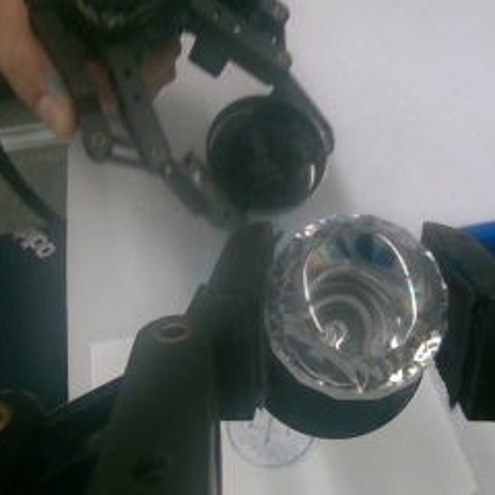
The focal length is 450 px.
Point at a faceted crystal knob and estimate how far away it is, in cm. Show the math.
Position in the image: (357, 293)
Edges: (356, 217), (356, 399)
Size in the image = 399 - 217 = 182 px
Real size ≈ 3.4 cm
Distance from the camera = focal length · real size / size in the image = 450 · 3.4 / 182 = 8.4 cm
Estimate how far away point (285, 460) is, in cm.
18.7
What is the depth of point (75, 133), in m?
0.180
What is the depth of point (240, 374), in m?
0.077
